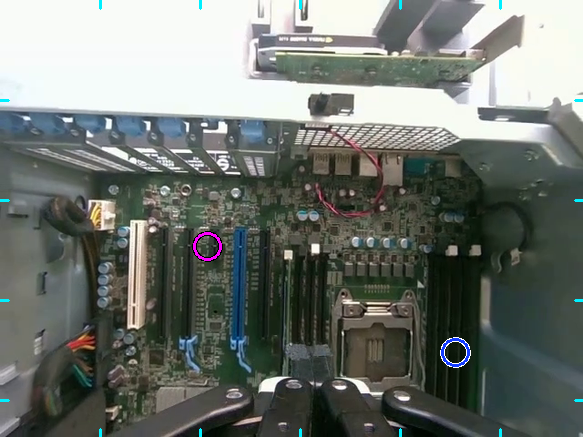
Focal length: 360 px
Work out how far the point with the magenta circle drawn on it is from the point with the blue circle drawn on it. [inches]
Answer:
My estimate is 9.2 inches.
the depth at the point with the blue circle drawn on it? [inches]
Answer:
12.2 inches, roughly.
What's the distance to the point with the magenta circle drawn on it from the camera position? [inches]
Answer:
Roughly 11.9 inches.
